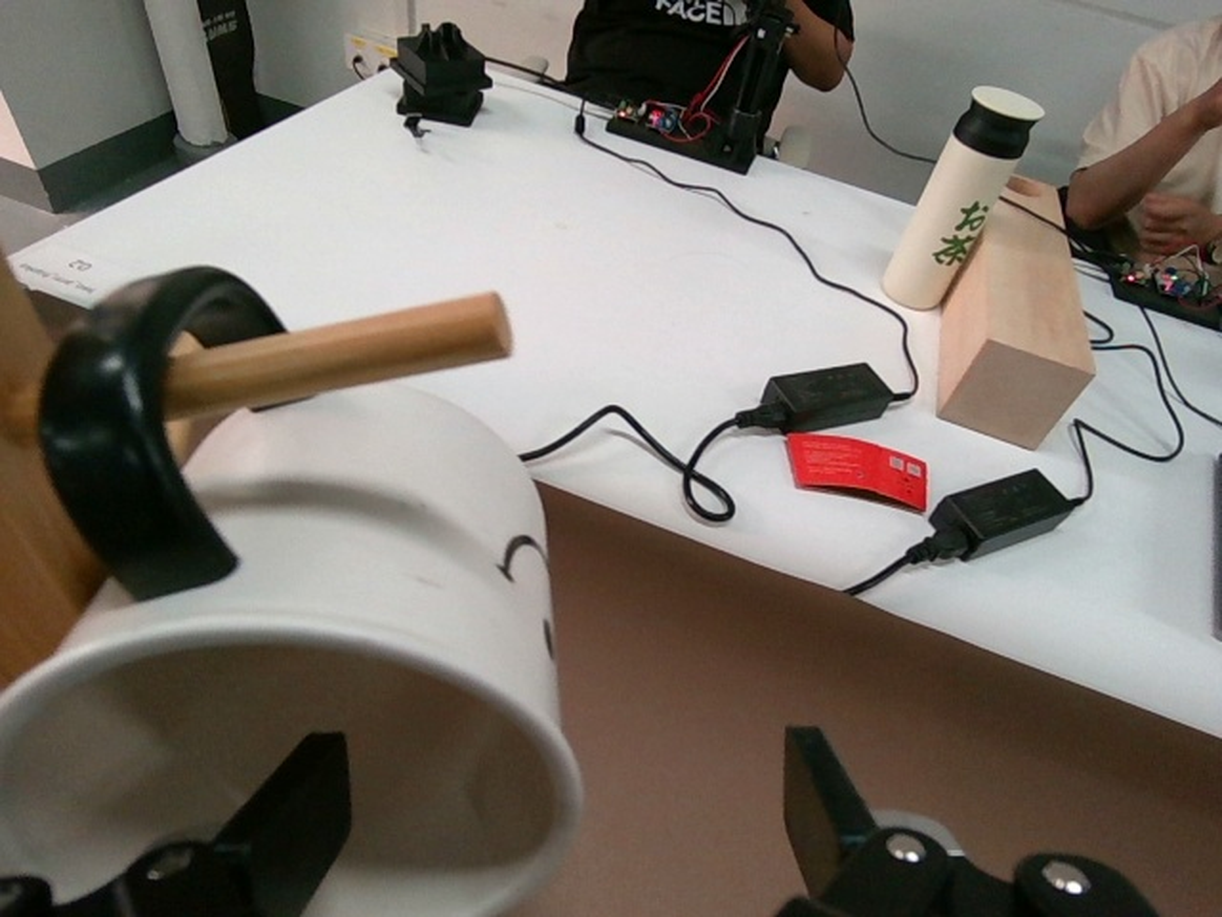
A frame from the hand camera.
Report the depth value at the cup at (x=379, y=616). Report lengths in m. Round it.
roughly 0.11 meters
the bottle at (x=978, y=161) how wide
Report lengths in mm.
roughly 64 millimeters
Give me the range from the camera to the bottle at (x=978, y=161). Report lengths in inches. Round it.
roughly 27 inches
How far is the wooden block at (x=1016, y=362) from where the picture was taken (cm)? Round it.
roughly 61 centimeters
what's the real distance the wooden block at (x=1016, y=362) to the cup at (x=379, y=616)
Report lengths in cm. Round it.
roughly 63 centimeters
